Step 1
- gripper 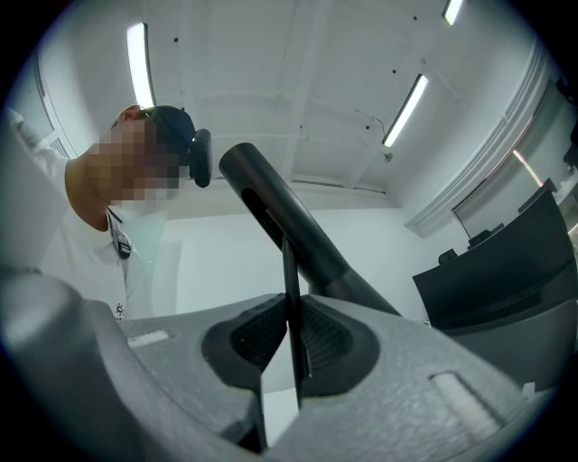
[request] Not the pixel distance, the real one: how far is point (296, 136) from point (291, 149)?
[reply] 1.4 feet
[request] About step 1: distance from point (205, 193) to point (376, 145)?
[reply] 10.8 feet
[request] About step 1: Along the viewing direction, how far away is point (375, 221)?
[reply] 7.6 feet
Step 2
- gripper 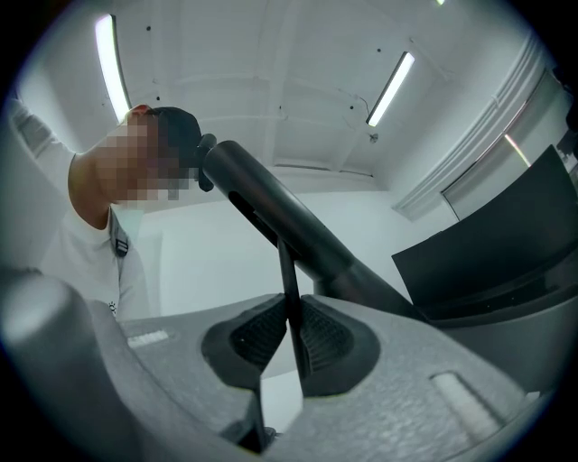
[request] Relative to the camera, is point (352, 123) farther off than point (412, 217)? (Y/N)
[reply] N
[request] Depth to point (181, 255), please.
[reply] 4.3 feet
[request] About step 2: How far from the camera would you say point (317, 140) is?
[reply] 7.8 feet
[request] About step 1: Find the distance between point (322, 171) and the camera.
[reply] 9.1 feet
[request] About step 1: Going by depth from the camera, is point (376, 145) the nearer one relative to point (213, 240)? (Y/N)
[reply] N
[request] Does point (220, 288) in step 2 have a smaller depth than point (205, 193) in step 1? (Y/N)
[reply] Y
